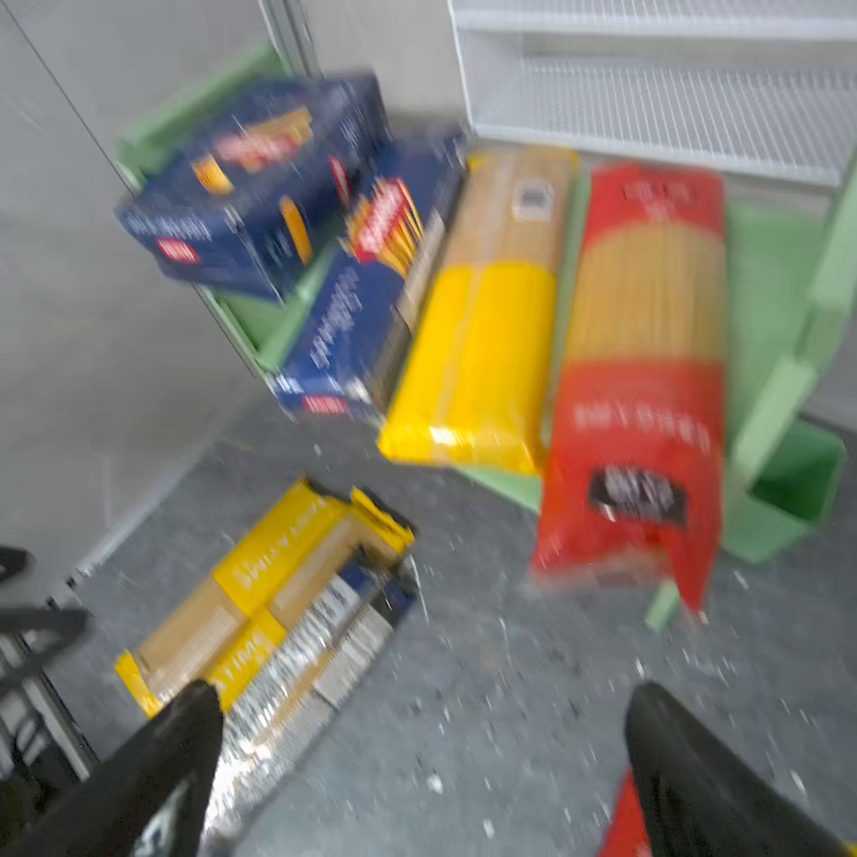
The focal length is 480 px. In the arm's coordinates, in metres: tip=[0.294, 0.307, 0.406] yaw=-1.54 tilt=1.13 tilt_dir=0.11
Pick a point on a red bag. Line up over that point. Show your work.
Red bag: at (639, 371)
Going straight down, the gripper lands at: (513, 799)
Error right in the image ~ 0.086 m
Error up in the image ~ 0.143 m
Image right, in the arm's axes = (cos(yaw), sin(yaw)) = (cos(-1.54), sin(-1.54)) = (0.031, -1.000)
Image up, in the arm's axes = (-sin(yaw), cos(yaw)) = (1.000, 0.031)
Move = error right * image right + error up * image up = 0.086 * (0.031, -1.000) + 0.143 * (1.000, 0.031) = (0.146, -0.082) m
New position = tip + move = (0.294, 0.307) + (0.146, -0.082) = (0.440, 0.225) m
Length of the move = sqrt(0.146**2 + (-0.082)**2) = 0.167 m
Already lined up (within 0.02 m)? 0.167 >= 0.02, so no
